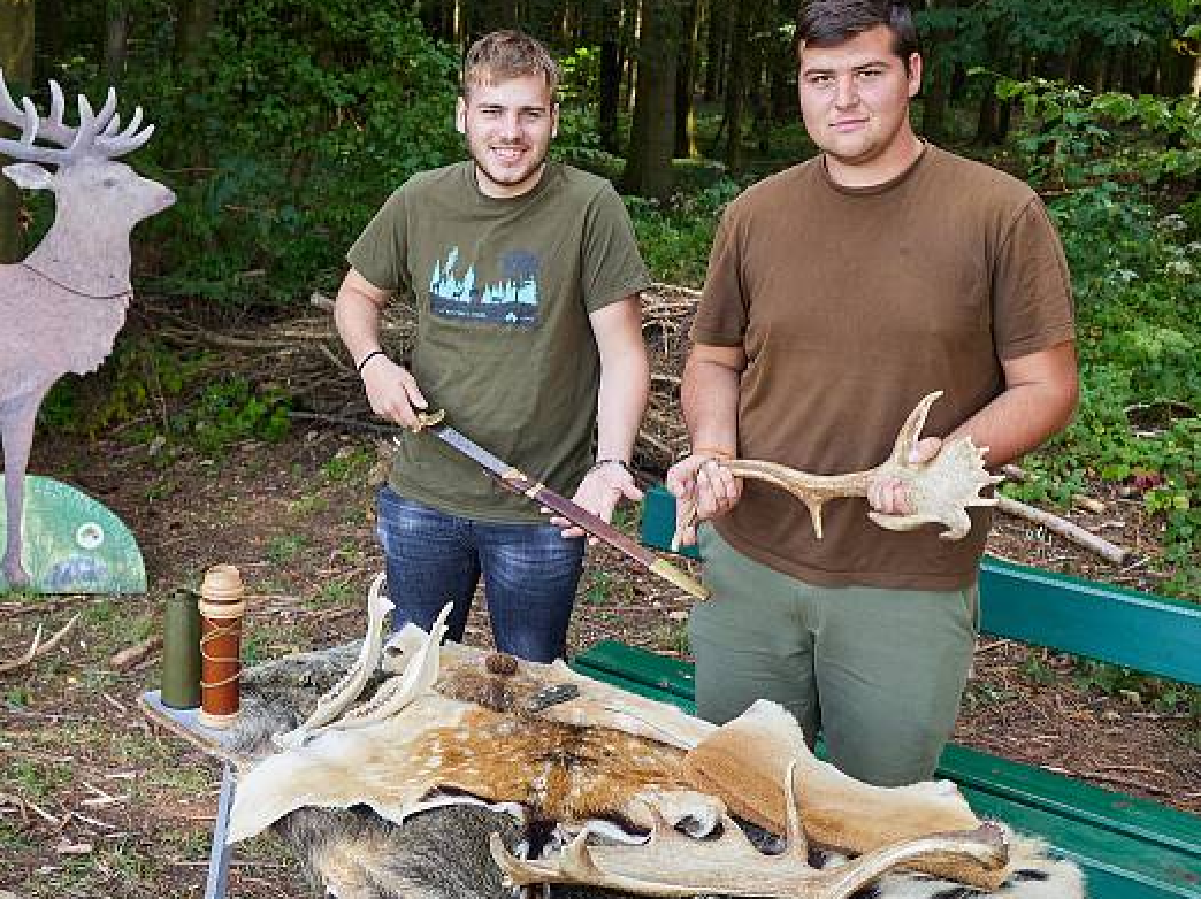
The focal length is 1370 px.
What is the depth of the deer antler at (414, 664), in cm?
261.1
